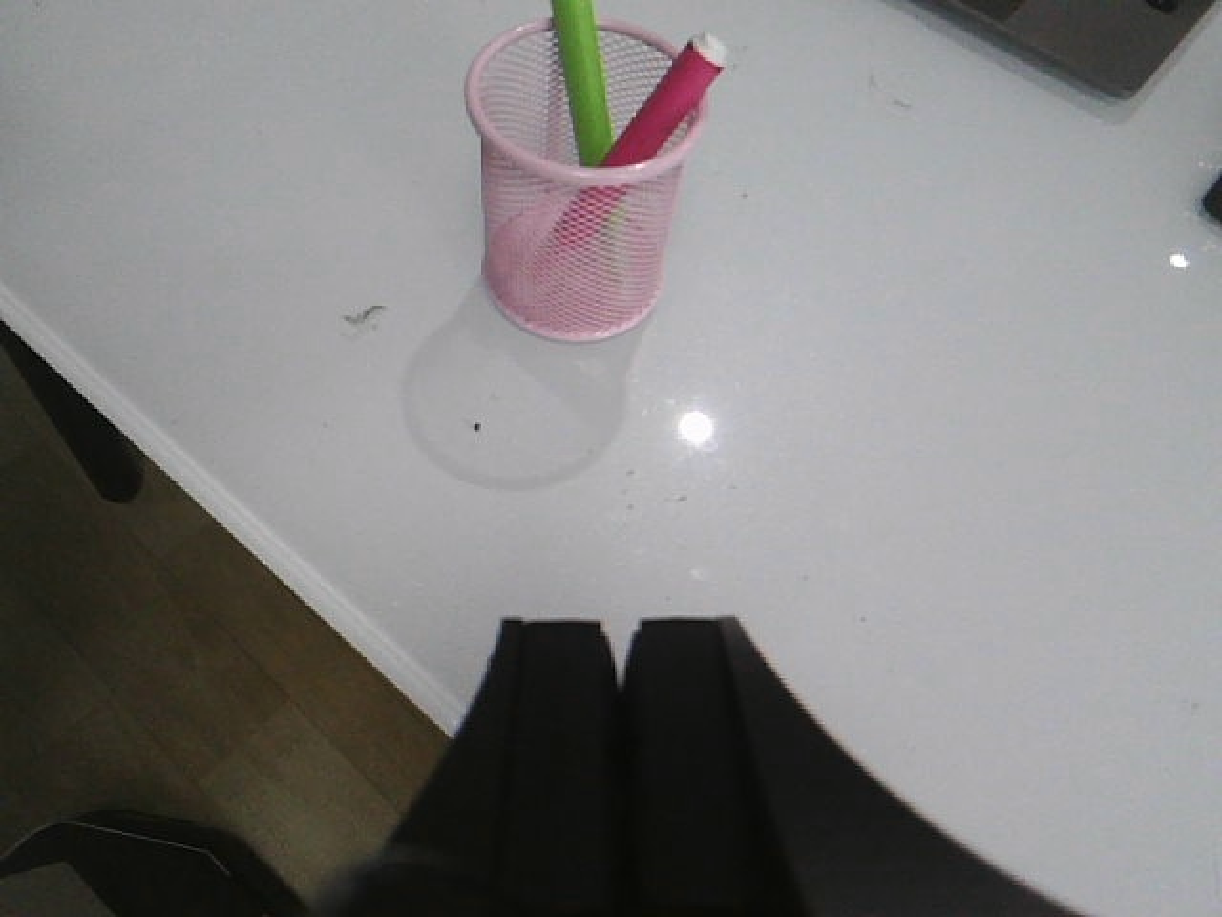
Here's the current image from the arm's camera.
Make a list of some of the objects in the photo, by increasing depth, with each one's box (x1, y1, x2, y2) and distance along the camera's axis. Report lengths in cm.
- dark pink marker: [601, 32, 727, 166]; 33.3 cm
- pink mesh pen holder: [466, 19, 705, 340]; 36.4 cm
- green pen: [552, 0, 615, 166]; 37.1 cm

